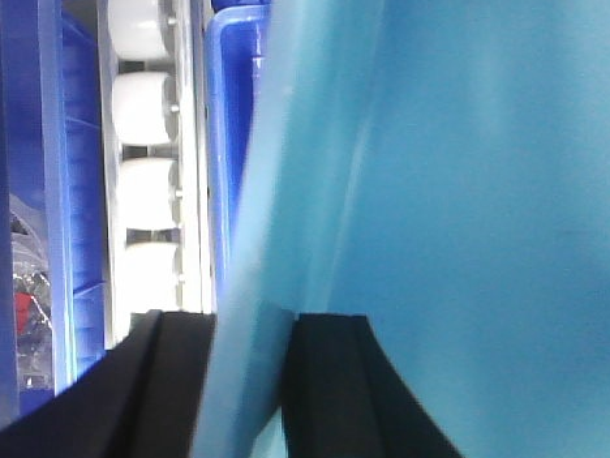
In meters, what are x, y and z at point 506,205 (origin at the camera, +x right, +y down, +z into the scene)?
(0.053, -0.006, 0.176)

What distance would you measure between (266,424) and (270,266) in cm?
2.8

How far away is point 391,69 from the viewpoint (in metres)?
0.178

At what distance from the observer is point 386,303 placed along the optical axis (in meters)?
0.179

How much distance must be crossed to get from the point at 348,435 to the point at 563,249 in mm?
114

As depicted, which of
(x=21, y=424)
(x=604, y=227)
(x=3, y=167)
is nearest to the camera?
(x=21, y=424)

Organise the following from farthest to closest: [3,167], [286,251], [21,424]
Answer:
[3,167] > [286,251] > [21,424]

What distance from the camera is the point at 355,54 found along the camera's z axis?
0.148m

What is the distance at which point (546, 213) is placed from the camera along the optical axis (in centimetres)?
17.6

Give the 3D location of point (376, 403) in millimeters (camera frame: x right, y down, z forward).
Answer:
(9, 24, 89)

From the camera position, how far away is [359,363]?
0.097m

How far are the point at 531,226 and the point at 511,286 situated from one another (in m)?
0.017

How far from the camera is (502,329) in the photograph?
0.581 ft

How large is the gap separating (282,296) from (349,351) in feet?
0.046

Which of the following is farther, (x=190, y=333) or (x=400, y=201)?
(x=400, y=201)

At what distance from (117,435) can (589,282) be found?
0.137m

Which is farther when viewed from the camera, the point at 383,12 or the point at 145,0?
the point at 145,0

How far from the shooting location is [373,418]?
0.280 feet

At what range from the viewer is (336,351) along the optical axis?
0.100 meters

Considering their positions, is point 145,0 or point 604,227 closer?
point 604,227

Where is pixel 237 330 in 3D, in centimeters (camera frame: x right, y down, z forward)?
(-0.9, 1.4, 8.8)

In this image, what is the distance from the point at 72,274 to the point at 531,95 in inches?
15.09

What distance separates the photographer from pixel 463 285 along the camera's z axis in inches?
6.98
